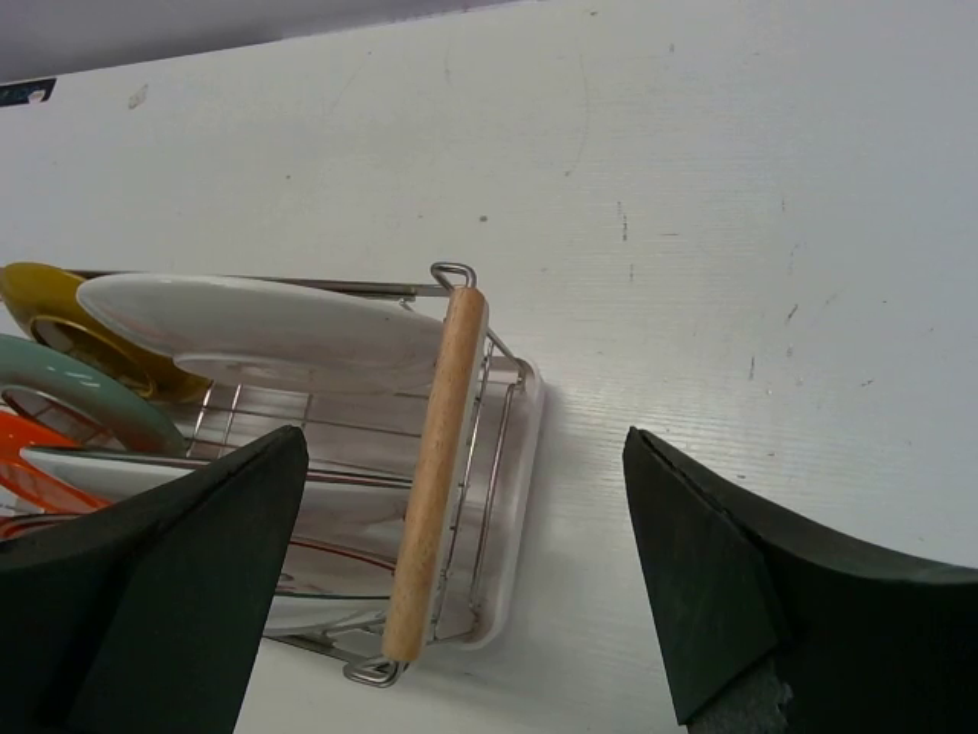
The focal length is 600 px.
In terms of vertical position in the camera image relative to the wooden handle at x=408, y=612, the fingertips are further up.
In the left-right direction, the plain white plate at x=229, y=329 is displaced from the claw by 9.9 centimetres to the left.
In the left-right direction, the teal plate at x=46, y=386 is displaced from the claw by 26.6 centimetres to the left.
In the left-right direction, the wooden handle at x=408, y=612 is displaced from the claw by 2.2 centimetres to the left.
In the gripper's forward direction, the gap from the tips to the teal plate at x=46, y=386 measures 14.1 centimetres.
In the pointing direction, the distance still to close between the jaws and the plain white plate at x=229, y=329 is 8.4 centimetres.
